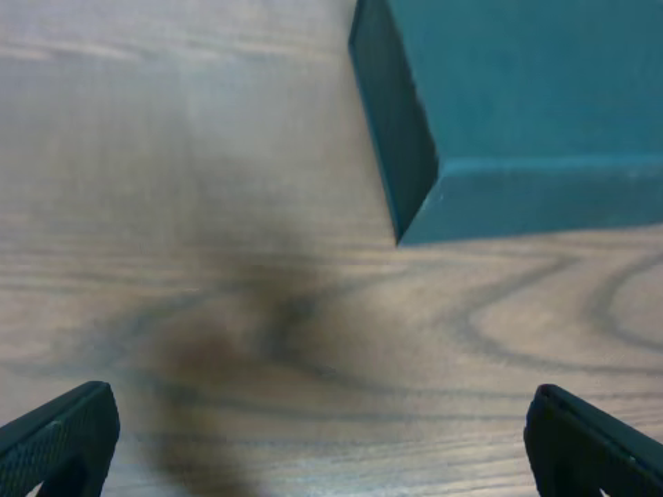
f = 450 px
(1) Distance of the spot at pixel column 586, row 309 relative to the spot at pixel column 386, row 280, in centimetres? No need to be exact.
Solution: roughly 13 centimetres
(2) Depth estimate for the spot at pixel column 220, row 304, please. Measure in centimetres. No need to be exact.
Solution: roughly 25 centimetres
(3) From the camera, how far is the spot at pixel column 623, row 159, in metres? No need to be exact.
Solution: roughly 0.24 metres
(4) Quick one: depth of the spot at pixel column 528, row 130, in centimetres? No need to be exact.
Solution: roughly 23 centimetres
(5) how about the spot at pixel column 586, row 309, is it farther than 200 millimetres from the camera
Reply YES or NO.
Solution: YES
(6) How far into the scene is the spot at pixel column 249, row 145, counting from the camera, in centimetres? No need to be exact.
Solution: roughly 30 centimetres
